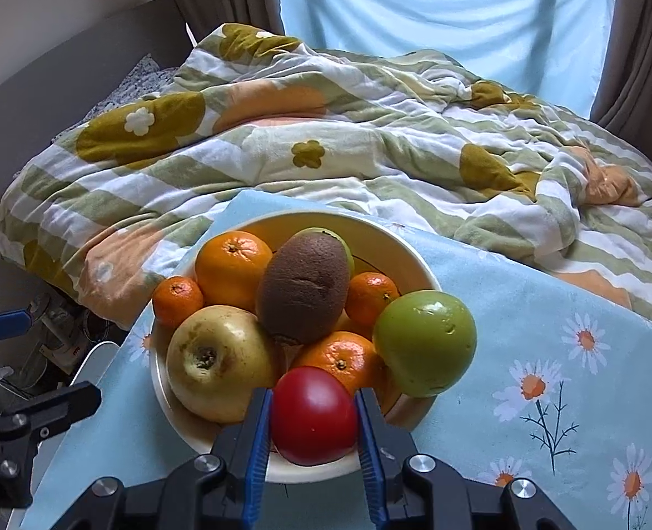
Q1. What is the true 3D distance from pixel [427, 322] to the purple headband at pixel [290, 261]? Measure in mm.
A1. The camera can't see the purple headband from here.

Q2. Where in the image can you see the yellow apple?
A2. [220, 361]

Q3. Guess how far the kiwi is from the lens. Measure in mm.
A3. 177 millimeters.

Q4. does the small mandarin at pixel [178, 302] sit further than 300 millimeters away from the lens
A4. No.

